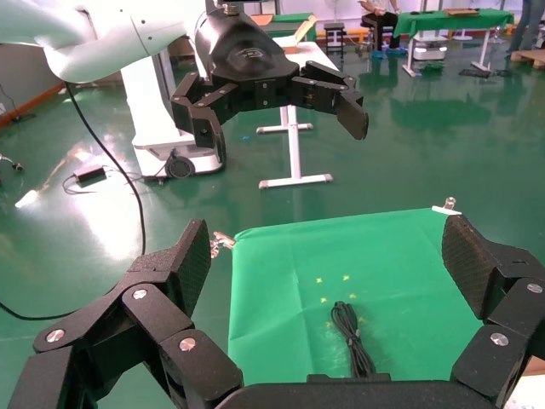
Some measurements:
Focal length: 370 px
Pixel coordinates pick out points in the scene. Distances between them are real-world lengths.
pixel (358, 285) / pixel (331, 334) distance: 13.8 centimetres.
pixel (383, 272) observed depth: 78.7 centimetres.
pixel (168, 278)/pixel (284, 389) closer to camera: Pixel (284, 389).
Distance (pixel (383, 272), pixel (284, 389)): 76.8 centimetres.
